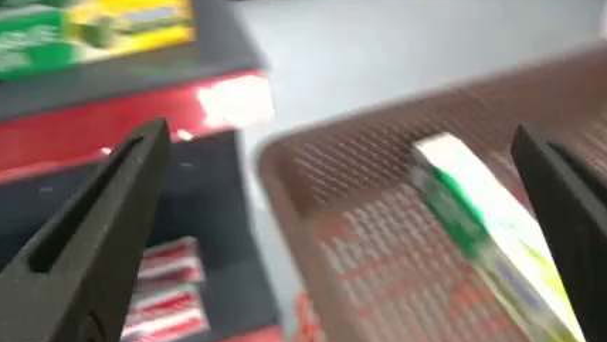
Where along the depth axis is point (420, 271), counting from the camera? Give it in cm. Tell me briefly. The distance from the camera to point (420, 271) is 41.1 centimeters.
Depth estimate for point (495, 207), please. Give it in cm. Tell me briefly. Relative to the camera, point (495, 207) sits at a depth of 38.8 centimeters.
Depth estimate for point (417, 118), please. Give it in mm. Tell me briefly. Point (417, 118) is at a depth of 440 millimeters.
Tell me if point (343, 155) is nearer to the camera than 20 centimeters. no
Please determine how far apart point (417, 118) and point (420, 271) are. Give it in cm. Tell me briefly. A straight line from point (417, 118) to point (420, 271) would be 14.2 centimeters long.
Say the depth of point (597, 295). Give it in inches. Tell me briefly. The range from the camera to point (597, 295) is 3.5 inches.
